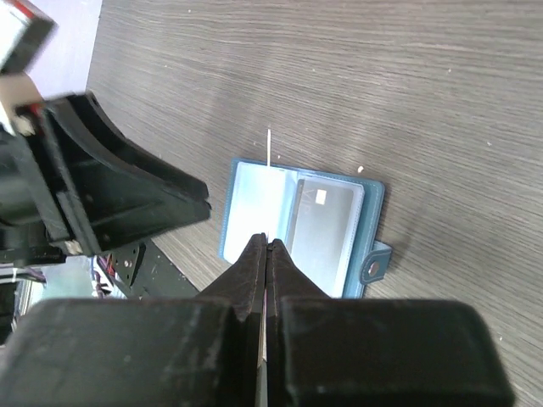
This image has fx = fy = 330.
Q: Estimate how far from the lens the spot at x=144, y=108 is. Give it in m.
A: 0.46 m, roughly.
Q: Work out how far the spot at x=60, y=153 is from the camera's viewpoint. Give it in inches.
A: Depth: 8 in.
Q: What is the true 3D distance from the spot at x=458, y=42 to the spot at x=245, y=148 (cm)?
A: That's roughly 19 cm.
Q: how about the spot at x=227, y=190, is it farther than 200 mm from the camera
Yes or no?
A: yes
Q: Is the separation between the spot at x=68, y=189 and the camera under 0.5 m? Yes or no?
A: yes
